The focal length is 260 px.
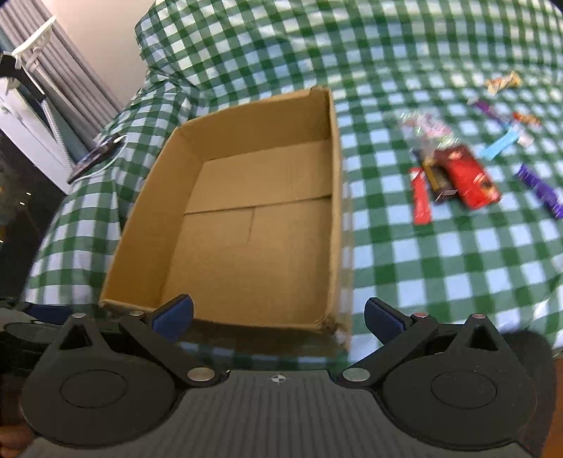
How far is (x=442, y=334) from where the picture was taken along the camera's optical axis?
0.074 m

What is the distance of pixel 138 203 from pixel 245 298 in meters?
0.209

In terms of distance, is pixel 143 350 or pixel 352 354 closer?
pixel 143 350

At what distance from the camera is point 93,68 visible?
73.3 cm

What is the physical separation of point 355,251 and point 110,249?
396 millimetres

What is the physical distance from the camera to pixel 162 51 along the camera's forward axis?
1.774 ft

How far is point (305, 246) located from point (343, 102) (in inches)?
14.64

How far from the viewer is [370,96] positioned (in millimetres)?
499

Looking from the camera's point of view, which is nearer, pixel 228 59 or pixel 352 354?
pixel 352 354

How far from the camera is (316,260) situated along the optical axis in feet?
1.051

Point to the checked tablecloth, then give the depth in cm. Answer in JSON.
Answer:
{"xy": [440, 264], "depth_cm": 28.2}

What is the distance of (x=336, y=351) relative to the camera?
0.271 meters

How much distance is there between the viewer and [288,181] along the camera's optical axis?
410mm

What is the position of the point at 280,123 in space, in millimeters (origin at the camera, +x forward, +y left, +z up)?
(417, -2, 189)

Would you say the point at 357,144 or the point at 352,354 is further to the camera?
the point at 357,144

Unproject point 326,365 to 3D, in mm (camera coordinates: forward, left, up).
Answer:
(275, -55, -149)

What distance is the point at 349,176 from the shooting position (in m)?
0.411

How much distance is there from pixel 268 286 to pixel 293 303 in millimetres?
42
